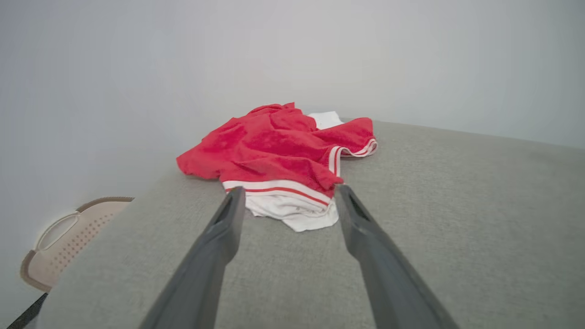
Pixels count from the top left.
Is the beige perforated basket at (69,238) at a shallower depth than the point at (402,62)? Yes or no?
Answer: no
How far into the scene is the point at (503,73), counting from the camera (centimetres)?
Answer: 46.2
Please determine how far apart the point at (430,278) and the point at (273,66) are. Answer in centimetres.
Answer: 53.2
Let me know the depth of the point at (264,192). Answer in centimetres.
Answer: 25.9
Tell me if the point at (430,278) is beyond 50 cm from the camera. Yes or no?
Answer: no
